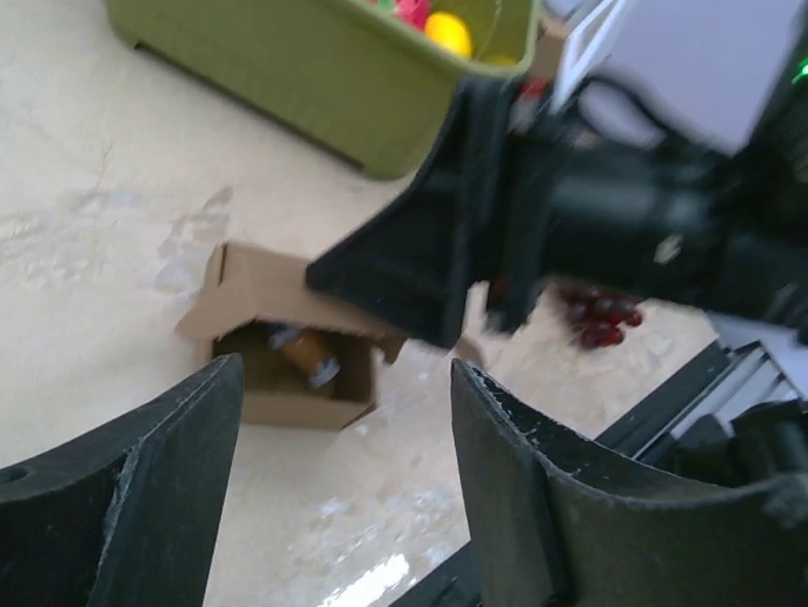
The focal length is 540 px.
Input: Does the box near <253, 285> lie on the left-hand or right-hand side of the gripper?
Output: Left, as far as I can tell.
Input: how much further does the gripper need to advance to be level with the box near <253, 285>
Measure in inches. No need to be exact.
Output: Around 3 inches to go.
